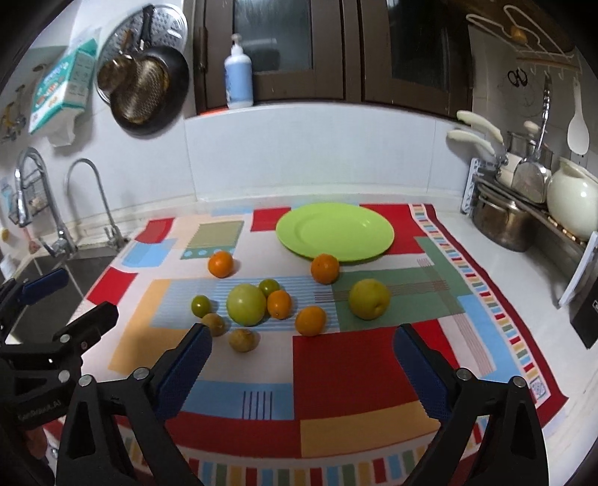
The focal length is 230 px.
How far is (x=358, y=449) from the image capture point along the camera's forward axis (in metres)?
0.14

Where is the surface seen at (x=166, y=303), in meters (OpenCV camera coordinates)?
(-0.200, 0.068, 0.291)

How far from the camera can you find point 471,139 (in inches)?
14.96

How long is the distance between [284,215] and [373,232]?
0.592 feet

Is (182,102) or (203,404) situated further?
(182,102)

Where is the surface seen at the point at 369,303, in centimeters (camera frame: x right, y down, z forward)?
(7.4, 5.1, 24.3)

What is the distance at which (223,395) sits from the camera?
187 mm

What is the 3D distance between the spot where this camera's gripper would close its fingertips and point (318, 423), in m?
0.12

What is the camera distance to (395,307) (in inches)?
11.02

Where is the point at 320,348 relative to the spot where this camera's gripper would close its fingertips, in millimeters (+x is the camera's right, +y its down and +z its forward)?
(18, 64, 107)

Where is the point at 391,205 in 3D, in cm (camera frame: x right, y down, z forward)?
(21.1, -12.2, 51.0)

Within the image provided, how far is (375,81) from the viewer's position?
417 millimetres

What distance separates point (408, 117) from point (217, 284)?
526mm

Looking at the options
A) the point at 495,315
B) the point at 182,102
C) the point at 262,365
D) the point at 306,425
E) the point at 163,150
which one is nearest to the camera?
the point at 306,425

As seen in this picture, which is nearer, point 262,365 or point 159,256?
point 262,365

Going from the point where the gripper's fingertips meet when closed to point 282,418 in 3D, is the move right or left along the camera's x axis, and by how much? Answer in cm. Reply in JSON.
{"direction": "left", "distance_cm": 1.9}

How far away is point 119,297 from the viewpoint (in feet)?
0.96

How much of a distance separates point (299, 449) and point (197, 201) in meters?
0.54

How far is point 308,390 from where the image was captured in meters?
0.20

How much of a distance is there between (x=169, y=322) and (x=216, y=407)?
0.462ft

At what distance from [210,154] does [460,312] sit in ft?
1.84

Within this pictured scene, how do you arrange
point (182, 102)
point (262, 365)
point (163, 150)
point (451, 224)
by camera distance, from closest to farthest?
point (262, 365) < point (182, 102) < point (163, 150) < point (451, 224)

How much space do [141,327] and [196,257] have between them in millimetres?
170

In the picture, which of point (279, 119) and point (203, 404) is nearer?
point (203, 404)

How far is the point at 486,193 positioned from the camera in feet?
1.30

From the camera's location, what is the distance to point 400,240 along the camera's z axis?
1.353 ft

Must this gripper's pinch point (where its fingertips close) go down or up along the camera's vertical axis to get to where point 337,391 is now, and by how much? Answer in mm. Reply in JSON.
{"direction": "down", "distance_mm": 93}
